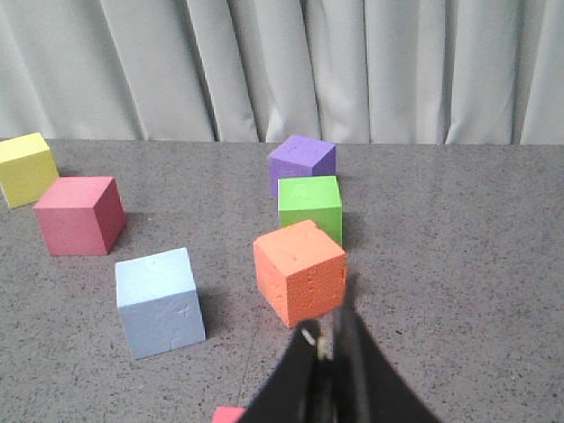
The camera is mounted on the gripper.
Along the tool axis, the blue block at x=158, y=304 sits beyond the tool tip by 11 inches.
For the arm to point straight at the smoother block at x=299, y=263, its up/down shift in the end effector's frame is 5 inches down.
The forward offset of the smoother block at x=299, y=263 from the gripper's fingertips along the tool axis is 13 inches.
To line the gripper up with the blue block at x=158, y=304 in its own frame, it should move 5 inches left and 6 inches down.
